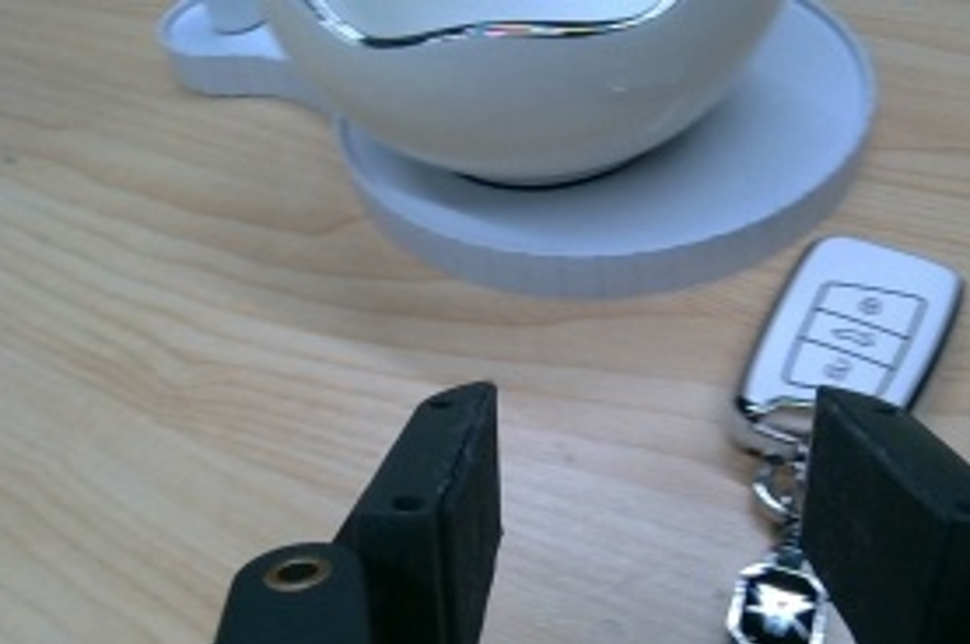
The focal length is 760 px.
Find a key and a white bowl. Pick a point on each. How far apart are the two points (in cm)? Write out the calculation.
Key: at (866, 306), depth ≈ 17.5 cm
White bowl: at (523, 92), depth ≈ 16.0 cm
Difference across the image ≈ 8.9 cm
Depth difference = 17.5 − 16.0 = 1.5 cm
Total distance = √(difference across the image² + depth difference²) = √(8.9² + 1.5²) = 9.0 cm
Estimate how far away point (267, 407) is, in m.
0.191
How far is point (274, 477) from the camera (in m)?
0.178
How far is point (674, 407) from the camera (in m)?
0.183
